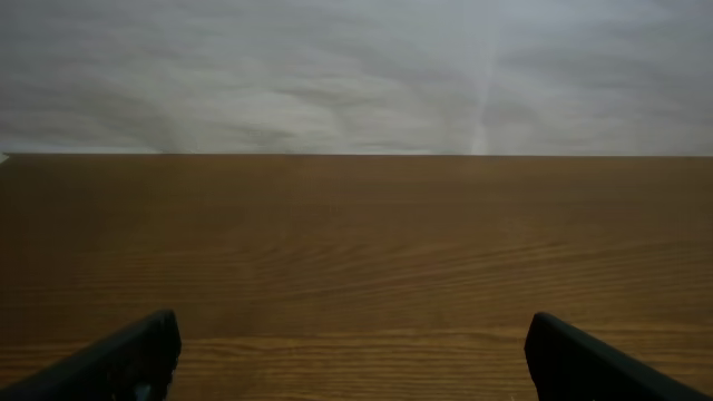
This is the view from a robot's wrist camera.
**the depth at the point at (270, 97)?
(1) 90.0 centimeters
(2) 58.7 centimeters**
(2) 58.7 centimeters

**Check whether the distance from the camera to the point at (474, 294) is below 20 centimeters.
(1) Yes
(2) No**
(2) No

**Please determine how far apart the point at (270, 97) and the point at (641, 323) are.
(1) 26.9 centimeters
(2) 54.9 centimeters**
(2) 54.9 centimeters

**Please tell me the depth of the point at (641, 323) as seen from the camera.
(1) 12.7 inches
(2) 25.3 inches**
(1) 12.7 inches

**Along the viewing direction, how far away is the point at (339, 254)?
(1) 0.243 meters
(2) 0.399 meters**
(2) 0.399 meters

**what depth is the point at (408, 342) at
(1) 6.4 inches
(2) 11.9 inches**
(2) 11.9 inches

